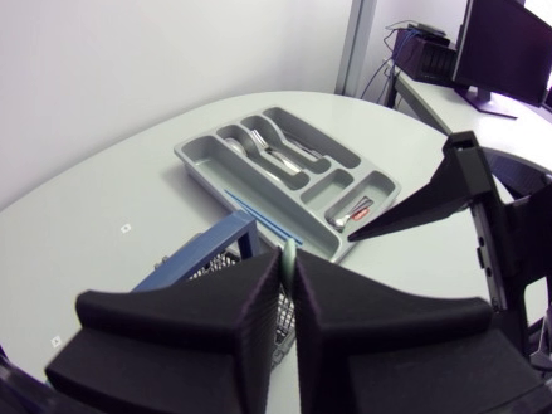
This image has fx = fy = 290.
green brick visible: No
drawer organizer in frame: Yes
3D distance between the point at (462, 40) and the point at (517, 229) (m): 1.077
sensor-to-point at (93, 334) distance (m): 0.040
